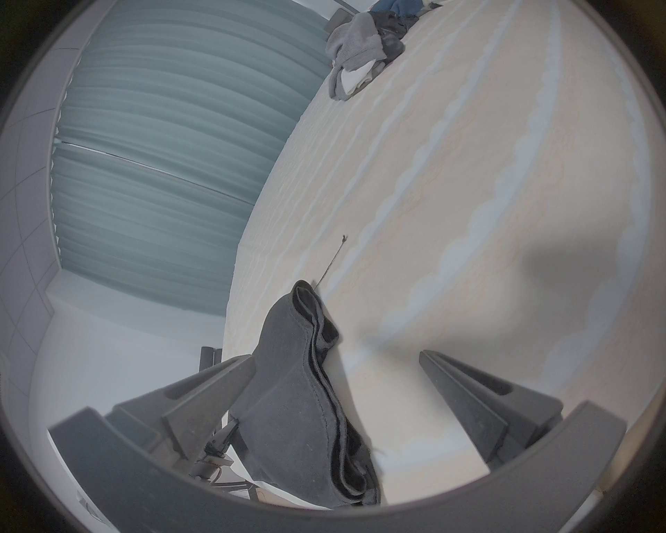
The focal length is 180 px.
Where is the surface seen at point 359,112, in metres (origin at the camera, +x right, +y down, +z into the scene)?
(0.045, -0.262, 0.246)

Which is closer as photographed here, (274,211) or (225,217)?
(274,211)

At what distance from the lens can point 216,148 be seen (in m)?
1.08

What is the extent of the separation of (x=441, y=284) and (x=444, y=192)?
6.3 centimetres

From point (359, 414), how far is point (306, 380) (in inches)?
2.14

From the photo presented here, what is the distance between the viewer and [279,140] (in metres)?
1.22

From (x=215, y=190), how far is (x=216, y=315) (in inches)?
65.95

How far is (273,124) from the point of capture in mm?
1125

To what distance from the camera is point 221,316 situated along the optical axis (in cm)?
219.0

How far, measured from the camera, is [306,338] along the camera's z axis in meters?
0.16

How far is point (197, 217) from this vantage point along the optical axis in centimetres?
135.3

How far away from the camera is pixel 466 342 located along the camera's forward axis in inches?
2.92

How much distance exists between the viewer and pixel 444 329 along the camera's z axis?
3.39 inches

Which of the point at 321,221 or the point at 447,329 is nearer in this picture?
the point at 447,329

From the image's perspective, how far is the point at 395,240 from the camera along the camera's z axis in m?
0.13

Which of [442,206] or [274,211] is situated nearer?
[442,206]

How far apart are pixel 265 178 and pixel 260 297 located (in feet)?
4.42

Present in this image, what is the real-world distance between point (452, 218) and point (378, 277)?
0.07 meters

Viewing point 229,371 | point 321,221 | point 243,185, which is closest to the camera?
point 229,371

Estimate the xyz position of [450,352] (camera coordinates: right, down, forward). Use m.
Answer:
(0.062, 0.045, 0.079)

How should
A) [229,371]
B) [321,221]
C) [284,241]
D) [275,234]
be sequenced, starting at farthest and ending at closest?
[275,234], [284,241], [321,221], [229,371]

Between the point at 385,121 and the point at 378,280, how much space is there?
19.6cm

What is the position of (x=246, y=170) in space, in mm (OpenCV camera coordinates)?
(-711, -792, 1284)
